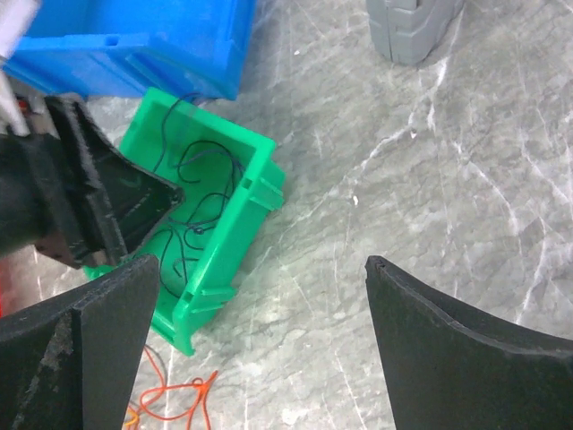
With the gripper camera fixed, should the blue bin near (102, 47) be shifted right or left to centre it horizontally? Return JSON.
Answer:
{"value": "right"}
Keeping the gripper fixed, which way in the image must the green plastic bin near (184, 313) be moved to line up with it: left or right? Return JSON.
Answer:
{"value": "right"}
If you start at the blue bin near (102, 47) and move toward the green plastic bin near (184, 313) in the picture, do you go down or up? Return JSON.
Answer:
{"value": "down"}
